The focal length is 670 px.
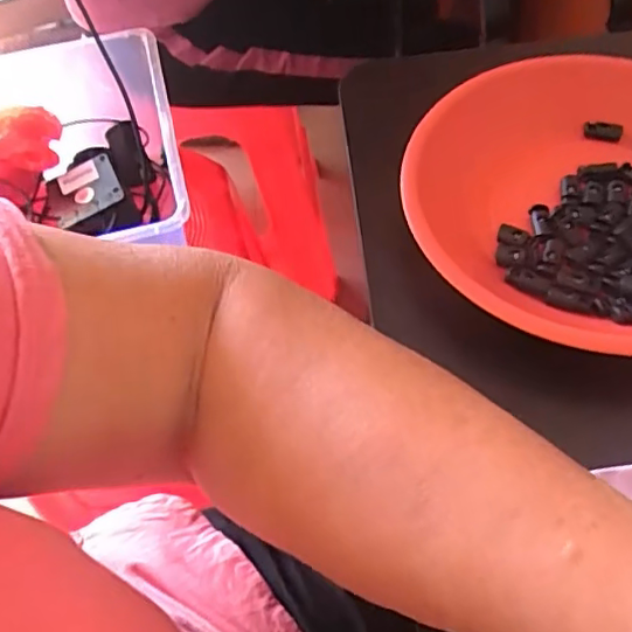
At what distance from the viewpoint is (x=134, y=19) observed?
0.76 metres

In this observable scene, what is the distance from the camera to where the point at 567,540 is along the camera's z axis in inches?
7.01

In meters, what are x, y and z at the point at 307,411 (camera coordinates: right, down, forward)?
(-0.002, 0.031, 0.222)

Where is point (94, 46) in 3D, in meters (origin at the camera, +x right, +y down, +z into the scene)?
(-0.240, -0.295, 0.740)

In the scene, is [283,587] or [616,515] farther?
[283,587]

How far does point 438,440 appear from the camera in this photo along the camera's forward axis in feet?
0.68

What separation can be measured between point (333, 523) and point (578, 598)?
76 millimetres

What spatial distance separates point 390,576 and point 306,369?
70mm

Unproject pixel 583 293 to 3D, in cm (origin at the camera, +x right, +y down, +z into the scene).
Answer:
(12.5, -1.0, 29.9)

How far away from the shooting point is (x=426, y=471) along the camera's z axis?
7.95 inches

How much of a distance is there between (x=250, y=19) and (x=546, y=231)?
63.9cm

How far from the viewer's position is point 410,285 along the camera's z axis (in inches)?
13.12

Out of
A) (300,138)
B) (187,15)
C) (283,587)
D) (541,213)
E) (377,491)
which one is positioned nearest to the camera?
(377,491)

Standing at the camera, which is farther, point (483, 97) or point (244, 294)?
point (483, 97)

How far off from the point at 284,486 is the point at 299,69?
0.71 metres

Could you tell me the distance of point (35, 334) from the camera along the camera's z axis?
198 mm

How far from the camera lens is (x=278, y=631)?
394mm

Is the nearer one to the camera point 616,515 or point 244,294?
point 616,515

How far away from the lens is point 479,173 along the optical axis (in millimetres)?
343

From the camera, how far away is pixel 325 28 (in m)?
0.84

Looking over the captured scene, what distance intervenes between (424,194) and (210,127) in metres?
0.79

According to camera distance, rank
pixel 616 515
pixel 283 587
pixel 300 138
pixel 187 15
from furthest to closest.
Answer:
pixel 300 138 → pixel 187 15 → pixel 283 587 → pixel 616 515

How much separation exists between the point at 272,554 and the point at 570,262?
261 mm
